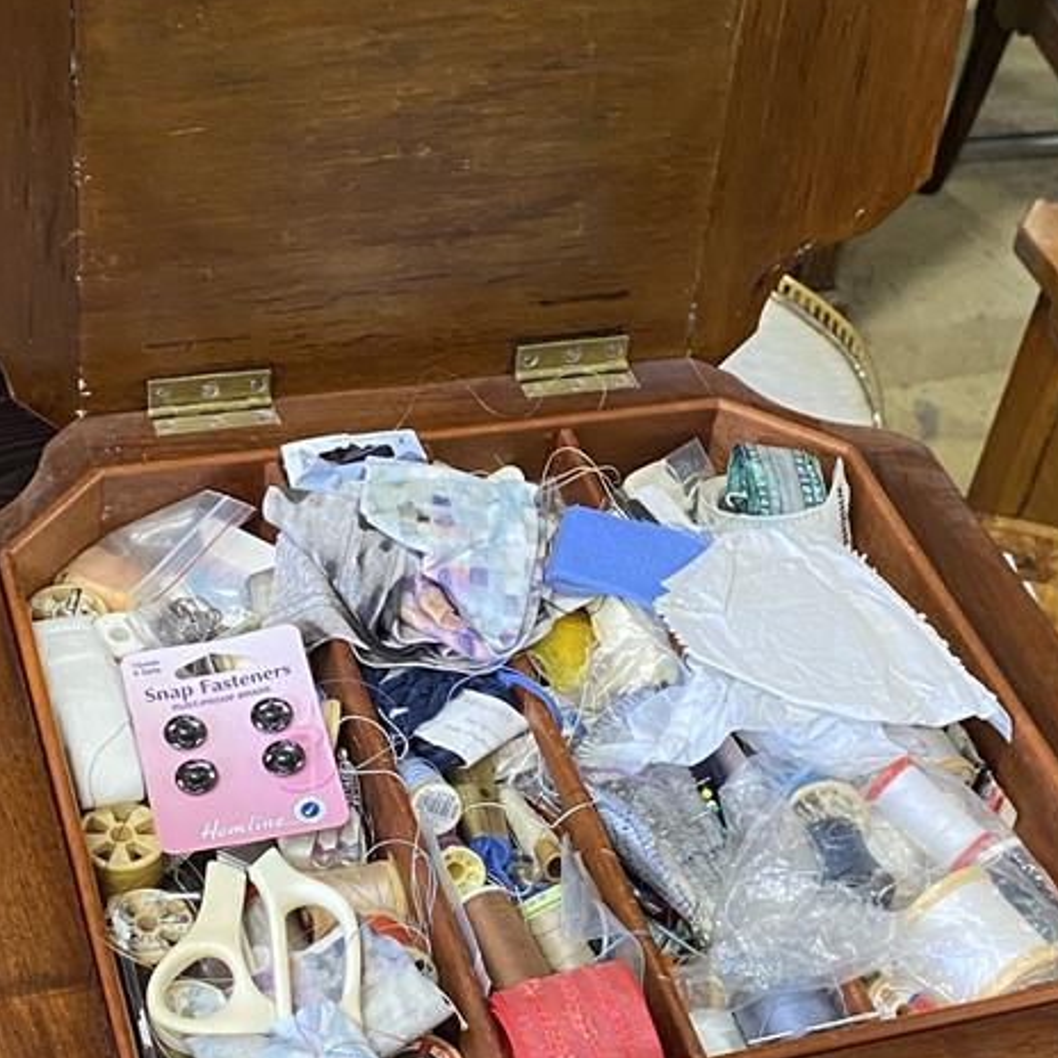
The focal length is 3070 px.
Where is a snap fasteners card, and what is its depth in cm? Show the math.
Pixel: (231, 742)
Opposite edges: (174, 646), (288, 835)
Apparent size = sqrt((288 - 174)^2 + (835 - 646)^2) = 221 px
Physical size ≈ 7.7 cm
Depth = focal length * physical size / apparent size = 3070 * 7.7 / 221 = 107.0 cm
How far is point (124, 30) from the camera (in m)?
1.08
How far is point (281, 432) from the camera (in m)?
1.18
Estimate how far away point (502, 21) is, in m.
1.13
